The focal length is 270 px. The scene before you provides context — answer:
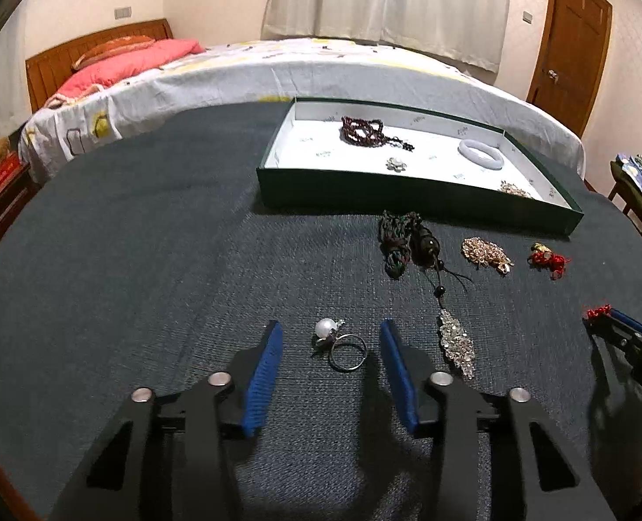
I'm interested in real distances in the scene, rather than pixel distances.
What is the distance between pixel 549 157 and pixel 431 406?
0.747 meters

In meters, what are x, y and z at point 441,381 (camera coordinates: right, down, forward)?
(0.037, 0.037, 0.071)

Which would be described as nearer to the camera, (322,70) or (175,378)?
(175,378)

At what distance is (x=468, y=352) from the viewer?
12.0cm

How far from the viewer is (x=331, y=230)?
18.9 cm

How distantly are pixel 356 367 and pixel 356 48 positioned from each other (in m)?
1.250

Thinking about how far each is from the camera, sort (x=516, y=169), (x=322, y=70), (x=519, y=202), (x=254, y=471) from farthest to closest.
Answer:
(x=322, y=70) → (x=516, y=169) → (x=519, y=202) → (x=254, y=471)

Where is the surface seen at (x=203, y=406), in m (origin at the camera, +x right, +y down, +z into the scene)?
(-0.033, 0.040, 0.062)

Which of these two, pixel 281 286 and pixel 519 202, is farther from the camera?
pixel 519 202

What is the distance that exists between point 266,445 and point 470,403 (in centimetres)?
8.8

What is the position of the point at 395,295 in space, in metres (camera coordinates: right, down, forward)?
(0.044, 0.021, 0.156)

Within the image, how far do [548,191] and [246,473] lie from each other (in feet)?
1.286

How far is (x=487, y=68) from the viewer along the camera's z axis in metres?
1.273

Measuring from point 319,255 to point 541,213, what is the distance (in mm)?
210

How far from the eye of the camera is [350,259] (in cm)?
17.3

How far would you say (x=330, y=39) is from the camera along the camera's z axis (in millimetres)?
1318

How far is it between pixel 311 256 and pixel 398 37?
74.43 inches

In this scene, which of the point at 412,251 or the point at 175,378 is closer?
the point at 175,378

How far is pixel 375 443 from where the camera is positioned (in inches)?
3.97

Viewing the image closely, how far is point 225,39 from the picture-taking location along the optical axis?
138.4 centimetres

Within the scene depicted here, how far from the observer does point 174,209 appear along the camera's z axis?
204 millimetres

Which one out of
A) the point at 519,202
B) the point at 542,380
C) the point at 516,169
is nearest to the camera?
the point at 542,380

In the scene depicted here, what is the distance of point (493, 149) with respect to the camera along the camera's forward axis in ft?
0.999
